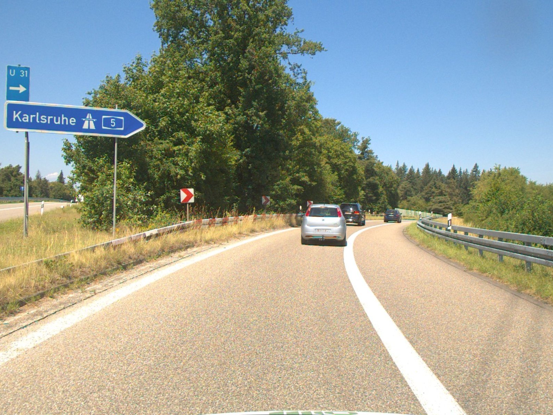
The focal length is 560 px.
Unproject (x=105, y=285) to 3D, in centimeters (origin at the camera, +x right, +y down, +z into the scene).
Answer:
(-280, 122, 919)

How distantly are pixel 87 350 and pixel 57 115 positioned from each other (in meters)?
12.9

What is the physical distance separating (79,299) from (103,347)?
2.64 metres

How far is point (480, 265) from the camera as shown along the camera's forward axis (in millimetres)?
13740

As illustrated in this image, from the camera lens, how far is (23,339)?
18.8ft

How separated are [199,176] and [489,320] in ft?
66.9

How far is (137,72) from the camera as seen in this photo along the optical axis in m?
26.9

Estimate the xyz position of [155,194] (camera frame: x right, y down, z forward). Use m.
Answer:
(-5.22, -0.51, 24.03)

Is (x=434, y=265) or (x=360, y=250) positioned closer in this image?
(x=434, y=265)

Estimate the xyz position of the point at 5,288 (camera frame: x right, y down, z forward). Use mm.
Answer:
(-3528, 1006, 7325)

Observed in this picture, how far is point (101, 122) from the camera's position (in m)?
17.2

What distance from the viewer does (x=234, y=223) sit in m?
23.5

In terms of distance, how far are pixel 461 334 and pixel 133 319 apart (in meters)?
3.93

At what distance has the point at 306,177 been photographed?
62415 mm

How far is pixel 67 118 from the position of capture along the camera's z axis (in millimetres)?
16918

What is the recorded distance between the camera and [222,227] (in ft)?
73.8

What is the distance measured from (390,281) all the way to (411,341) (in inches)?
184

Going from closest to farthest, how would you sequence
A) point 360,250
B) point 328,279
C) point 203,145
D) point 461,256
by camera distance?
point 328,279, point 461,256, point 360,250, point 203,145

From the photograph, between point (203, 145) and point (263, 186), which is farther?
point (263, 186)

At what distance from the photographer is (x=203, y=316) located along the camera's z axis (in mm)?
7068

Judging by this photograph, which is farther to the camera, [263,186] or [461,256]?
[263,186]

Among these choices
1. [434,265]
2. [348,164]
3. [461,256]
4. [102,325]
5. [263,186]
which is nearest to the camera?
[102,325]

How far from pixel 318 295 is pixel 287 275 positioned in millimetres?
2178
